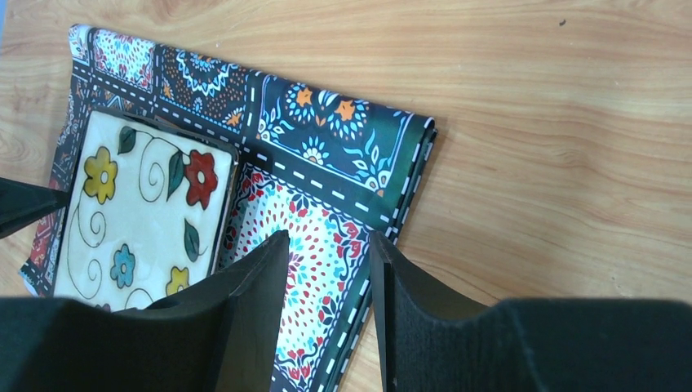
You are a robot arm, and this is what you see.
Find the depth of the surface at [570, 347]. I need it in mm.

31 mm

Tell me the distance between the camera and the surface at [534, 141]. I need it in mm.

147 mm

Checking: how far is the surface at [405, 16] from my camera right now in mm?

181 mm

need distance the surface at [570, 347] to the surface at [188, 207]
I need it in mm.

246 mm

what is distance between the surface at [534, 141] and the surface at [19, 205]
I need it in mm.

404 mm

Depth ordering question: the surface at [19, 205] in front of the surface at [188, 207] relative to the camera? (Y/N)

N

